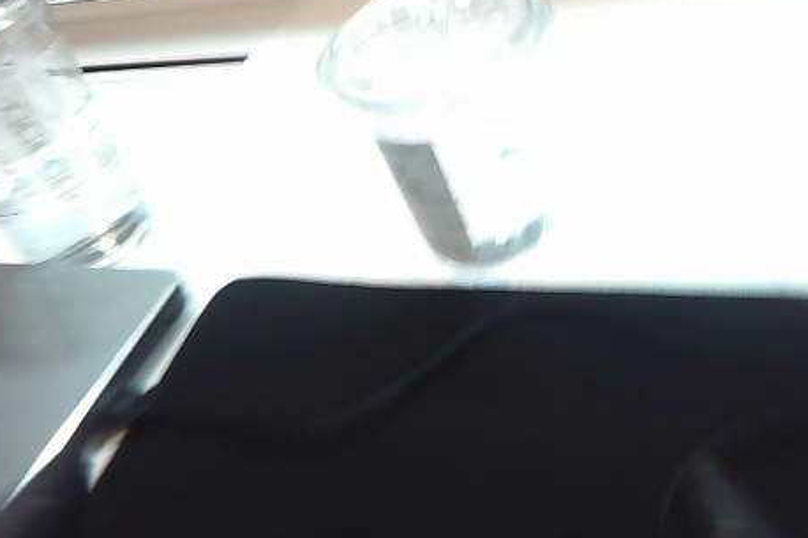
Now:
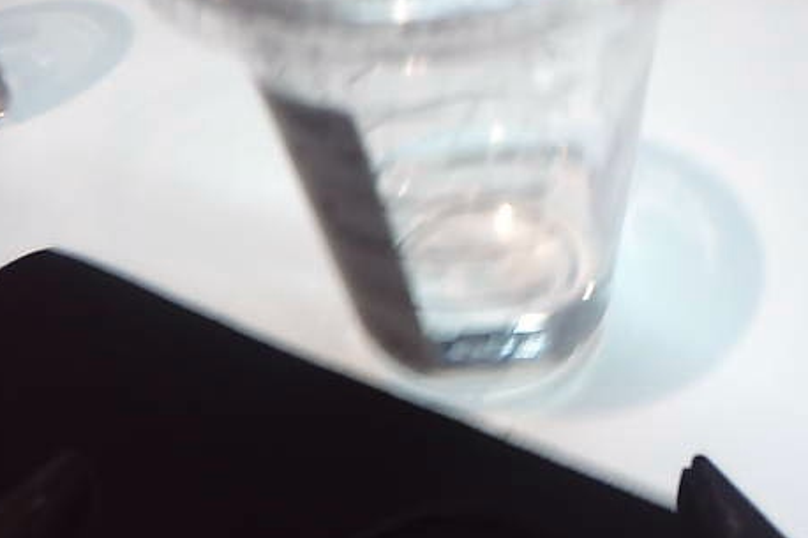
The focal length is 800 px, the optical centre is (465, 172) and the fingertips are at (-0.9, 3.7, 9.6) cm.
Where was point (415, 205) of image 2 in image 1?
[460, 177]
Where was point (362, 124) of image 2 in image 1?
[433, 144]
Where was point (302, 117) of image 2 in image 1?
[403, 149]
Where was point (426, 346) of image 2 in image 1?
[472, 249]
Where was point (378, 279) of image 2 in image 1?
[446, 219]
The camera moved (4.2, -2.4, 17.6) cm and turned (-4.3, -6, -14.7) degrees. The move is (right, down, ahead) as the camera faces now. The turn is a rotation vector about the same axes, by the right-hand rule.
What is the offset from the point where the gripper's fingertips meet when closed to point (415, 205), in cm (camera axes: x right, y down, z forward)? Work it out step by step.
Same point in image 1: (460, 177)
Lens distortion: small
With the camera's turn undone = (460, 177) rotated by (4.3, 6, 14.7) degrees = (550, 127)
Disparity in x = 550 - 415 = 135 px
Pixels from centre = 550 - 465 = 85 px
Depth = (focal length * move right - pixels from centre * move ahead) / disparity = (800 * 4.2 - 85 * 17.6) / 135 = (3360 - 1496) / 135 = 1864 / 135 = 13.8 cm
Right of the camera = (x - centre x) * depth / focal length = (415 - 465) * 13.8 / 800 = -0.9 cm
Down from the camera = (y - centre y) * depth / focal length = (205 - 172) * 13.8 / 800 = 0.6 cm
Offset = (right, down, depth) - fingertips = (-0.9, 0.6, 13.8) - (-0.9, 3.7, 9.6) = (0.0, -3.1, 4.2) cm
Between the fingers? no
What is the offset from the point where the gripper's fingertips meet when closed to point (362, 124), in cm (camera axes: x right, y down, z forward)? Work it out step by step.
Same point in image 1: (433, 144)
Lens distortion: small
With the camera's turn undone = (433, 144) rotated by (4.3, 6, 14.7) degrees = (532, 88)
Disparity in x = 532 - 362 = 170 px
Pixels from centre = 532 - 465 = 67 px
Depth = (focal length * move right - pixels from centre * move ahead) / disparity = (800 * 4.2 - 67 * 17.6) / 170 = (3360 - 1179.2) / 170 = 2180.8 / 170 = 12.8 cm
Right of the camera = (x - centre x) * depth / focal length = (362 - 465) * 12.8 / 800 = -1.6 cm
Down from the camera = (y - centre y) * depth / focal length = (124 - 172) * 12.8 / 800 = -0.8 cm
Offset = (right, down, depth) - fingertips = (-1.6, -0.8, 12.8) - (-0.9, 3.7, 9.6) = (-0.7, -4.5, 3.2) cm
Between the fingers? no
